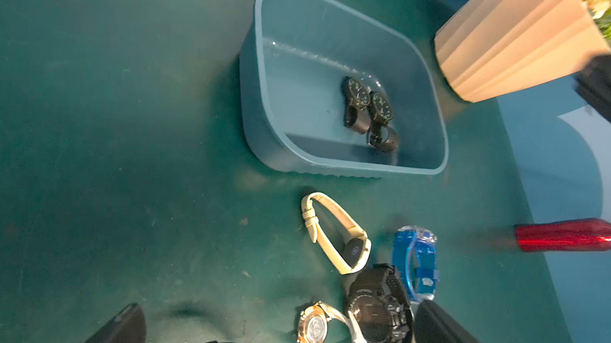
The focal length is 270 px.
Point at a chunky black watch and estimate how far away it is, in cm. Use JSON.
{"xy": [382, 136], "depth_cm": 32.2}
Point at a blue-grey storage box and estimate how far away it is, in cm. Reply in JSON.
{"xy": [313, 42], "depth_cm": 30.8}
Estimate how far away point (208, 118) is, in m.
0.235
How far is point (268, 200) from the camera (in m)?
0.244
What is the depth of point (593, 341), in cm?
46.3
